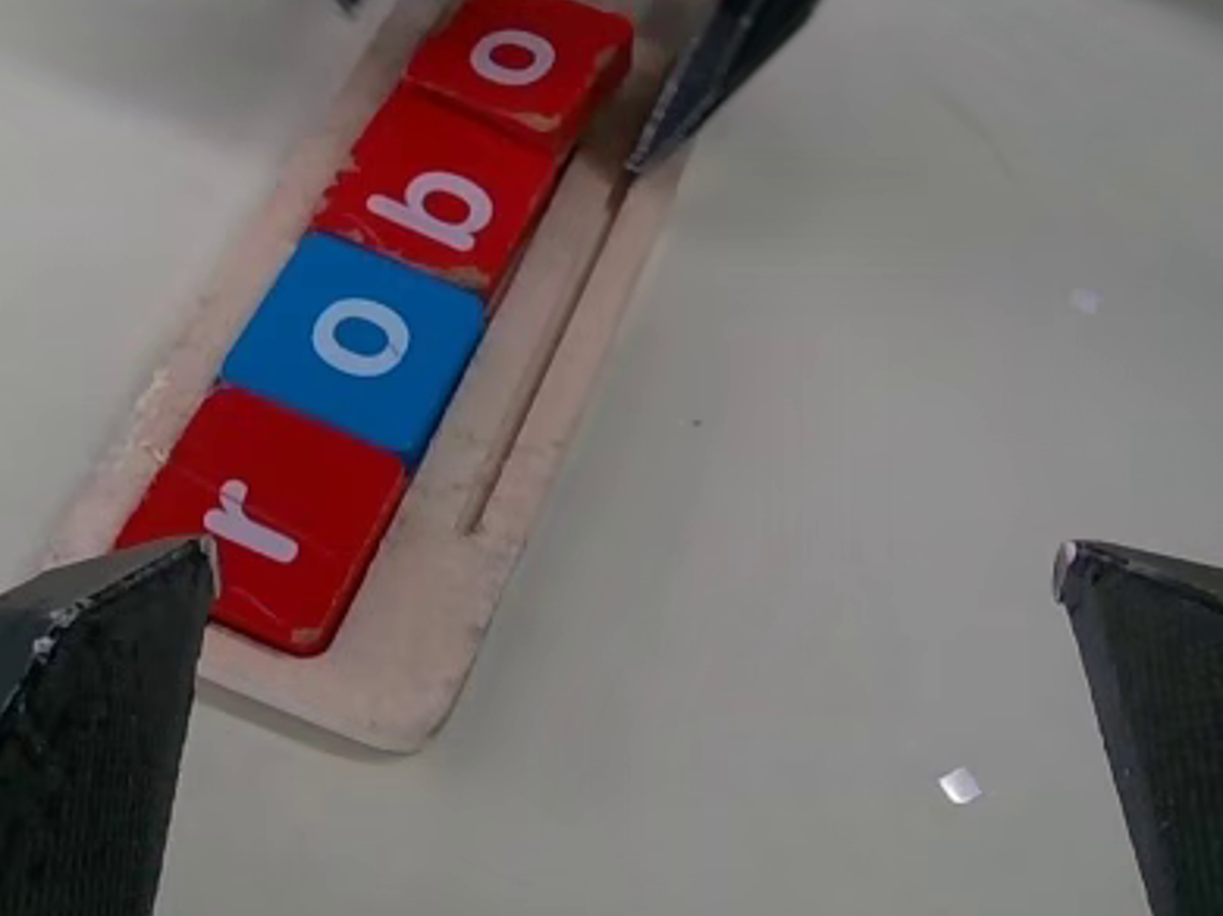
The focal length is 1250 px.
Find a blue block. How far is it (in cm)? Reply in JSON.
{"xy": [355, 340], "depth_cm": 18.5}
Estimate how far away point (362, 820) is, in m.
0.162
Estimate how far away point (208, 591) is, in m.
0.103
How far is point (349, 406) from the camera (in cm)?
18.0
